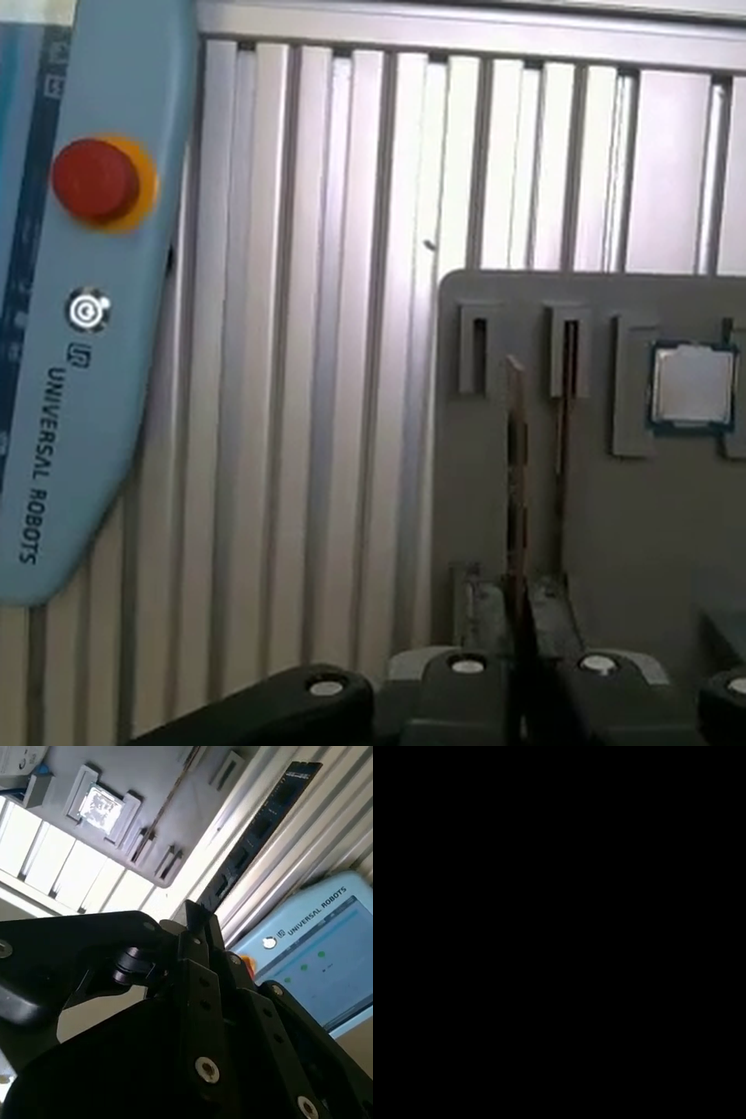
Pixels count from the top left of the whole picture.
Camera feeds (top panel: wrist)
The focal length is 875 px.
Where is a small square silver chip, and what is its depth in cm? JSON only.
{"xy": [692, 387], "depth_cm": 35.5}
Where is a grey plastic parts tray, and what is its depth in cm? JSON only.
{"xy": [716, 533], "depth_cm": 37.1}
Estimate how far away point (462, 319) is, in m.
0.34
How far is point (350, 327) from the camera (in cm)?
37.1
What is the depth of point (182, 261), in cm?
36.7
